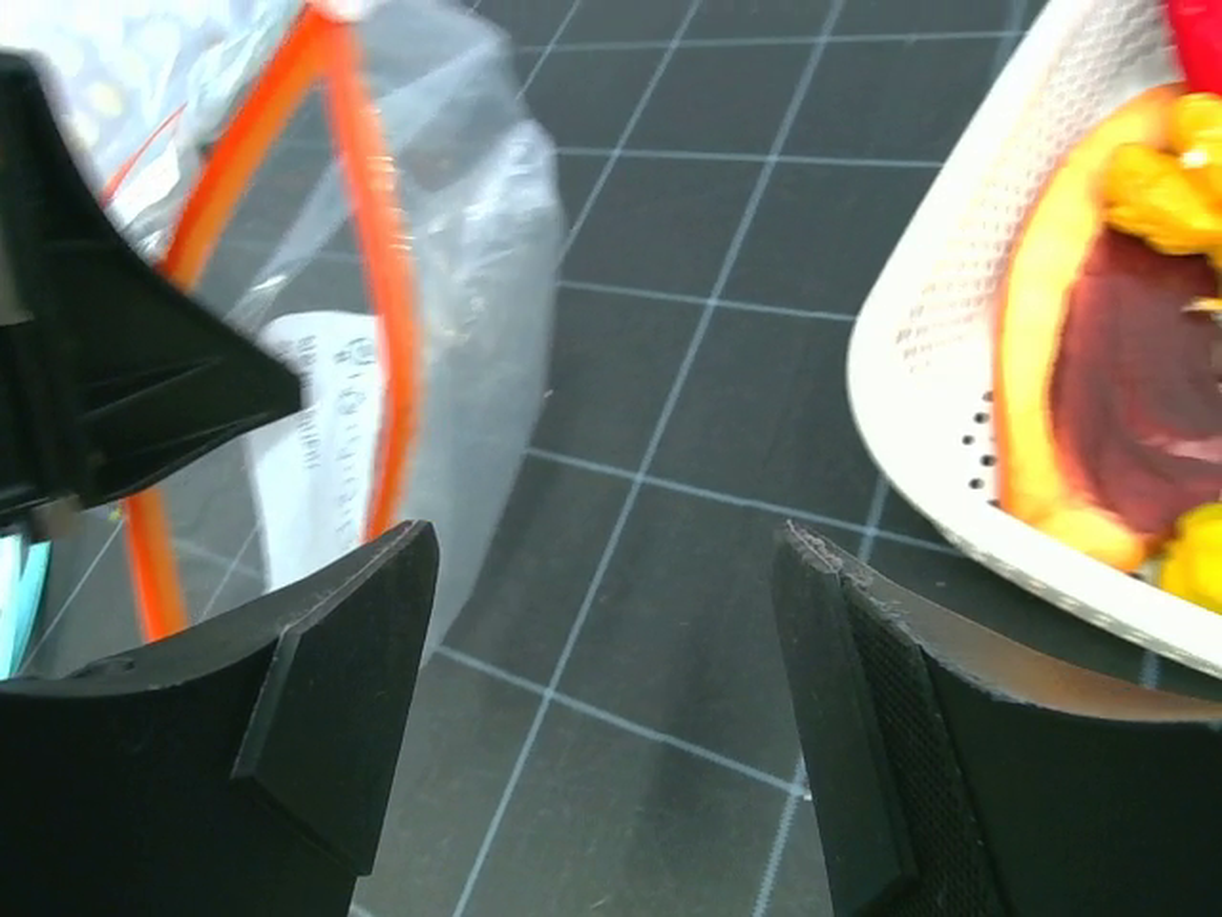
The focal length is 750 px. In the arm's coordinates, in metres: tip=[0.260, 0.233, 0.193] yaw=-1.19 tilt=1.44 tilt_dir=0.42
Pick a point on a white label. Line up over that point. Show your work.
White label: at (312, 459)
Going straight down, the gripper lands at: (751, 733)
Offset right in the image ~ -0.128 m
Offset up in the image ~ 0.077 m
Image right, in the arm's axes = (cos(yaw), sin(yaw)) = (cos(-1.19), sin(-1.19)) = (0.372, -0.928)
Image up, in the arm's axes = (-sin(yaw), cos(yaw)) = (0.928, 0.372)
Move = offset right * image right + offset up * image up = -0.128 * (0.372, -0.928) + 0.077 * (0.928, 0.372) = (0.024, 0.147) m
Target = tip + move = (0.260, 0.233) + (0.024, 0.147) = (0.284, 0.380) m
Distance to move = sqrt(0.024**2 + 0.147**2) = 0.149 m
Lined up to begin with (within 0.02 m)? 0.149 >= 0.02, so no
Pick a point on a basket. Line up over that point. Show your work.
Basket: at (1089, 56)
Going straight down, the gripper lands at: (751, 733)
Offset right in the image ~ 0.187 m
Offset up in the image ~ 0.263 m
Image right, in the arm's axes = (cos(yaw), sin(yaw)) = (cos(-1.19), sin(-1.19)) = (0.372, -0.928)
Image up, in the arm's axes = (-sin(yaw), cos(yaw)) = (0.928, 0.372)
Move = offset right * image right + offset up * image up = 0.187 * (0.372, -0.928) + 0.263 * (0.928, 0.372) = (0.314, -0.076) m
Target = tip + move = (0.260, 0.233) + (0.314, -0.076) = (0.574, 0.157) m
Distance to move = sqrt(0.314**2 + (-0.076)**2) = 0.323 m
Lined up to begin with (within 0.02 m)? 0.323 >= 0.02, so no
